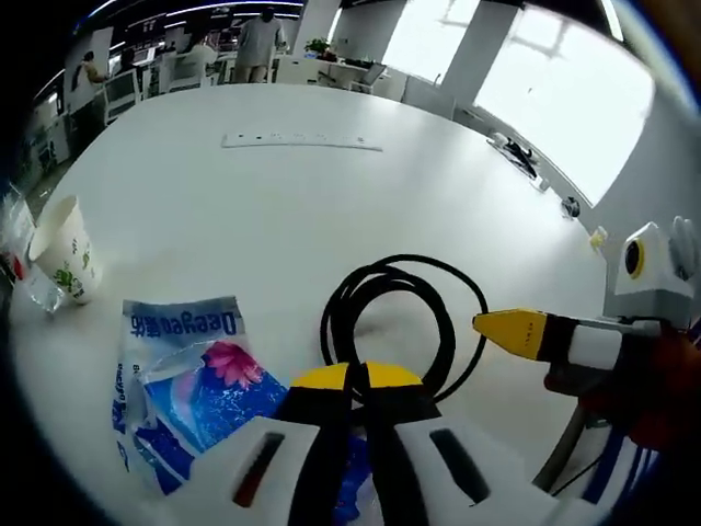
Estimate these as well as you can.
Between the long flat strip seen at (301, 141) and the blue printed packet seen at (181, 373), the lens is nearest to the blue printed packet.
From where the picture was taken, the white round table seen at (275, 196) is about 241 mm away.
The spot at (338, 244) is farther from the camera than the spot at (541, 355) by 135 mm.
